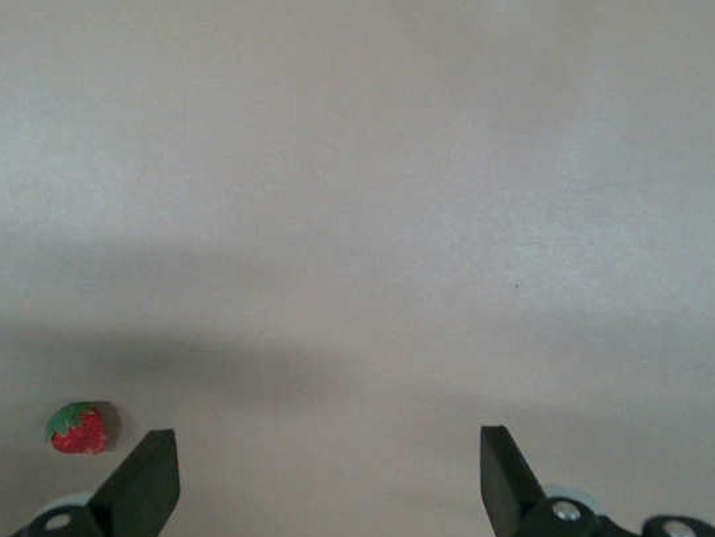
Does the red strawberry seen at 75,428 lie closer than 15 centimetres to the tips of the claw?
Nope
